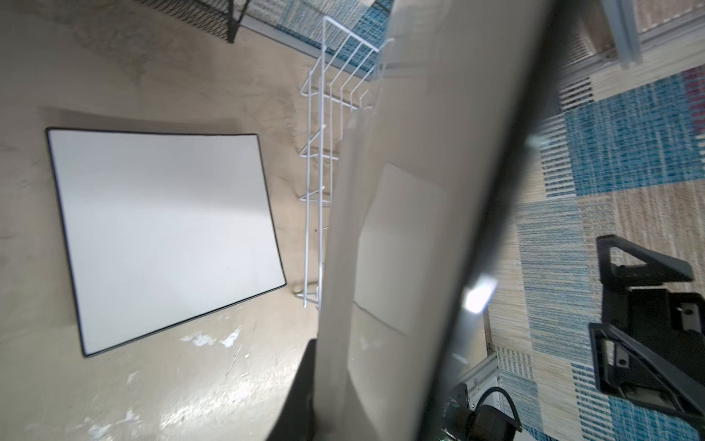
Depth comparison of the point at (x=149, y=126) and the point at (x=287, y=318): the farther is the point at (x=287, y=318).
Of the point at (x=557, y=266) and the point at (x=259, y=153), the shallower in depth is the point at (x=259, y=153).
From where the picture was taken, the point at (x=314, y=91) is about 18.9 inches away.
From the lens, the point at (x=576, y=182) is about 25.4 inches away.
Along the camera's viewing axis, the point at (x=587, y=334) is 24.6 inches out.
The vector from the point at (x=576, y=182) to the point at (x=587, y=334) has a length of 14.3 inches.
